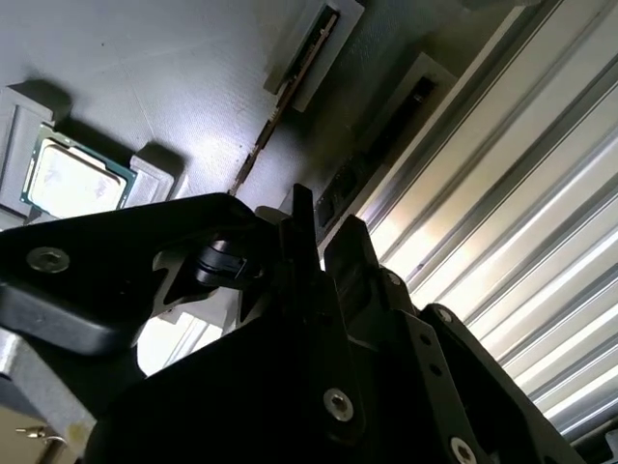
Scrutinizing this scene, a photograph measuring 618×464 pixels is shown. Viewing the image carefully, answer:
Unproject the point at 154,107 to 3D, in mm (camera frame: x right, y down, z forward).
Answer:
(-59, -47, 145)

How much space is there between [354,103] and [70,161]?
0.362 ft

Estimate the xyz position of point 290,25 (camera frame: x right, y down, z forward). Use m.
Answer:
(-0.006, -0.071, 0.131)

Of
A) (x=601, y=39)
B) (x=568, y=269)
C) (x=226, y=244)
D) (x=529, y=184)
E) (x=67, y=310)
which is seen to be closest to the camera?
(x=67, y=310)

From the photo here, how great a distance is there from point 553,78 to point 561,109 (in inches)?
0.52

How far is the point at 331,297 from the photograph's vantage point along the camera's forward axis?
90mm

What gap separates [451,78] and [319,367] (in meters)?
0.097

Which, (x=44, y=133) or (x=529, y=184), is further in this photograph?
(x=529, y=184)

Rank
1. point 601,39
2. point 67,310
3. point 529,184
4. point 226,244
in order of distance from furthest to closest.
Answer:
1. point 529,184
2. point 601,39
3. point 226,244
4. point 67,310

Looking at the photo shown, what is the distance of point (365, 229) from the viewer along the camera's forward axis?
0.467 ft

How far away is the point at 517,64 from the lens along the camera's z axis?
0.142 m

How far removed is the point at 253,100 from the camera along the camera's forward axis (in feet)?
0.470

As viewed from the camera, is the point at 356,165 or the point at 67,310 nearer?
the point at 67,310

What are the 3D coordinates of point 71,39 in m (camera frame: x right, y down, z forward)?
(-0.084, -0.068, 0.134)

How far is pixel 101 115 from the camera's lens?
0.481 feet

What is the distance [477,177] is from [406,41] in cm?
6.6

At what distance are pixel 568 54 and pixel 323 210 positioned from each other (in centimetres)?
10.7

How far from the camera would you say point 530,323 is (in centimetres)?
20.5

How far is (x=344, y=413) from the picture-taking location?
6.1 cm

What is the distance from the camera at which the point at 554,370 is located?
22.2 centimetres

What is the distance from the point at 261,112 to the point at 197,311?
106 mm

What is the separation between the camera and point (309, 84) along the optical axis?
0.401 ft
